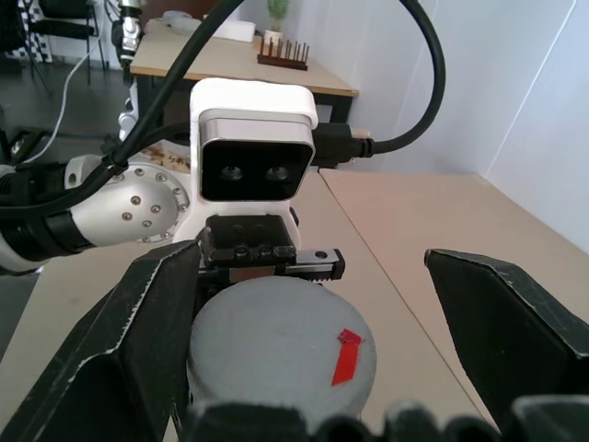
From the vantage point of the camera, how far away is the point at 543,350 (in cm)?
6.1

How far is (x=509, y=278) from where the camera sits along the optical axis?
72 millimetres

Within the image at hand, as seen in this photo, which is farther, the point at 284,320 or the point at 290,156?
the point at 290,156

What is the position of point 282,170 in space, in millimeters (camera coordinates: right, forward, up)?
(-3, 145, 20)

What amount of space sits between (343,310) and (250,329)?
2.8 centimetres

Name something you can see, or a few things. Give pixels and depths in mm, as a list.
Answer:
- grey ribbed lid [281,346]: 95 mm

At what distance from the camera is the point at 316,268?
0.161 metres

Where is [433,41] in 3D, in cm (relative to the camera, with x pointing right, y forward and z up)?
(6.4, 16.0, 7.9)

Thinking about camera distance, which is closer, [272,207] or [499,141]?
[272,207]

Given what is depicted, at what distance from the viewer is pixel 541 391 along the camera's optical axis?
62mm

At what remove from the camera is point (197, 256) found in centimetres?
9.3

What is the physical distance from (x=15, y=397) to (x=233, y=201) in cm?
26.3

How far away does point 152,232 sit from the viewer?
0.231m

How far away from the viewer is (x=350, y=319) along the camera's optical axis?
104 mm

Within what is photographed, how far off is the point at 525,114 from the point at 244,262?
0.751 m

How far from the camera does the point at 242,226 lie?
0.159 metres

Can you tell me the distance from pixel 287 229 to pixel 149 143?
7.4 centimetres

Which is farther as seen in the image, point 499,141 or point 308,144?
point 499,141
